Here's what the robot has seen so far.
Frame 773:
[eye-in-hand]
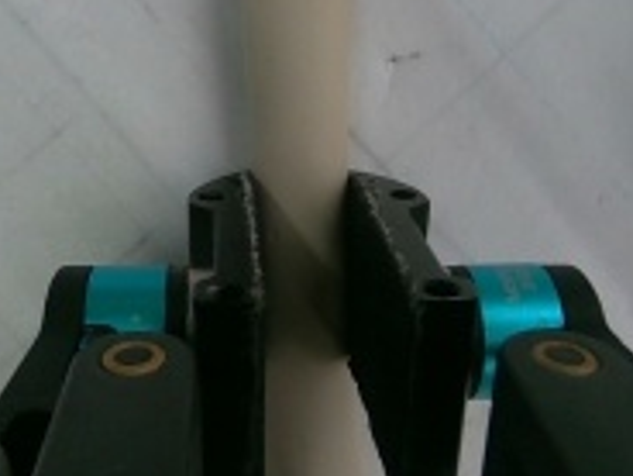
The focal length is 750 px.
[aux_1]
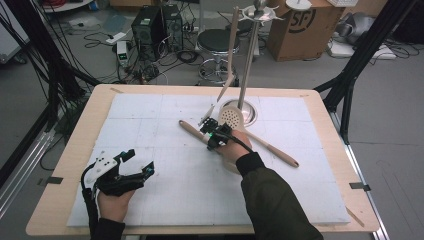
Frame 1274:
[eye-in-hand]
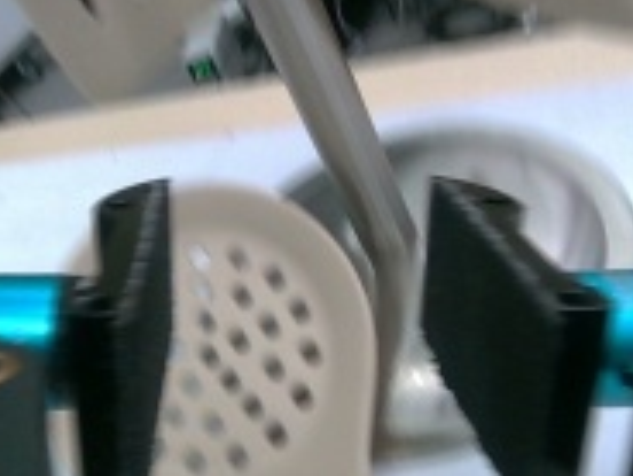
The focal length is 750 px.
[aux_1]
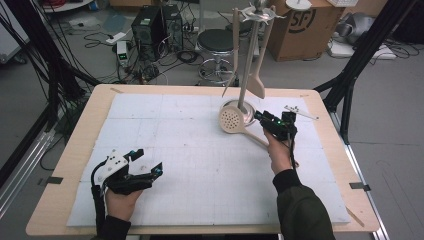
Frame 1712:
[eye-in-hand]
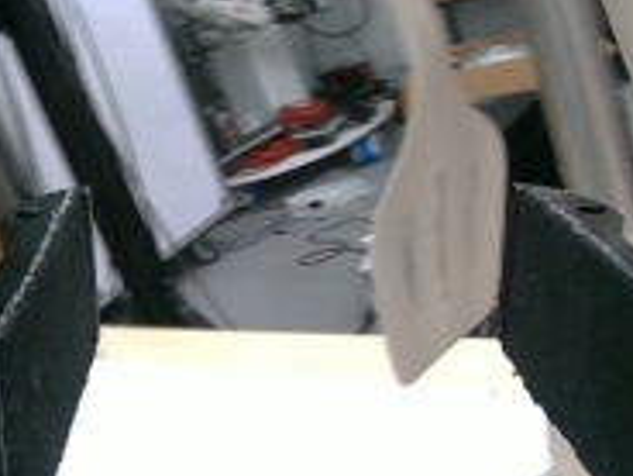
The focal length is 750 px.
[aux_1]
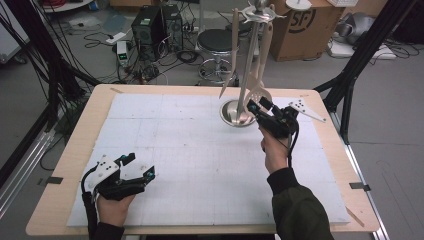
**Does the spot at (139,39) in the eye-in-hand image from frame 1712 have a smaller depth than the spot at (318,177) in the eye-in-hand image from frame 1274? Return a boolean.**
false

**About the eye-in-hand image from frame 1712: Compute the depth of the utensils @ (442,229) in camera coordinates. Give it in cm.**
around 27.3 centimetres

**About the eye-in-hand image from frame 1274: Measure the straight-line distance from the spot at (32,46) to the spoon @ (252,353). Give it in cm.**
around 247.9 centimetres

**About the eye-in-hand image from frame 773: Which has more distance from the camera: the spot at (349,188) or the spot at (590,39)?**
the spot at (590,39)

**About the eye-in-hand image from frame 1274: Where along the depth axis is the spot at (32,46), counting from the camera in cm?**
around 241.0 centimetres

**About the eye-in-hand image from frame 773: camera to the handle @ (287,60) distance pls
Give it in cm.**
around 10.3 centimetres

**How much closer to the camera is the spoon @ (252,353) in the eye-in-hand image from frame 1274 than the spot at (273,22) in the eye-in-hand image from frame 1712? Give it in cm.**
271.2 centimetres

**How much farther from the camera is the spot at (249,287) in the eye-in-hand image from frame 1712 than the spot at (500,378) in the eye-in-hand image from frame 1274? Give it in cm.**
220.4 centimetres

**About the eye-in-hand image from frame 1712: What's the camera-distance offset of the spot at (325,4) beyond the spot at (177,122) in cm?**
around 44.1 centimetres

